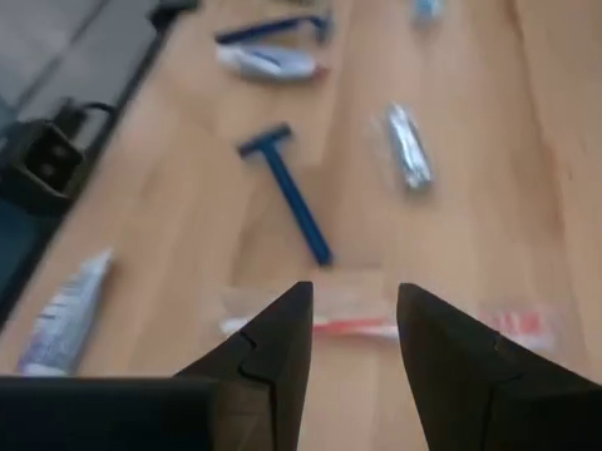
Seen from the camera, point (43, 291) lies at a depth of 279 millimetres.
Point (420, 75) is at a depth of 299 millimetres.
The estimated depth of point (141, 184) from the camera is 313 millimetres.
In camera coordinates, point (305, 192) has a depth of 266 millimetres.
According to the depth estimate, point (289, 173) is 262 millimetres from the camera.
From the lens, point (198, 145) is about 321 millimetres away.
